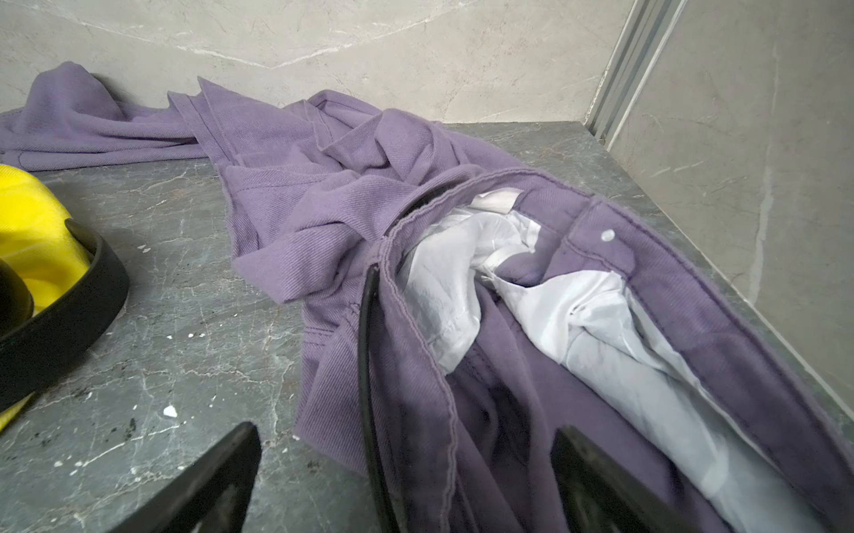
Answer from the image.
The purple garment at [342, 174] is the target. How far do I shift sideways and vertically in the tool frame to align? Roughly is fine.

Left by 2 in, up by 2 in.

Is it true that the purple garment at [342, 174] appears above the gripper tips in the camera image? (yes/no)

Yes.

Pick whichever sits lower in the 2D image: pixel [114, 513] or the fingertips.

Pixel [114, 513].

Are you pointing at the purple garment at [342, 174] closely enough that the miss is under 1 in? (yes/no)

No.

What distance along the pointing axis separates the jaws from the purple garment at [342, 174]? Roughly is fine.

About 6 in.

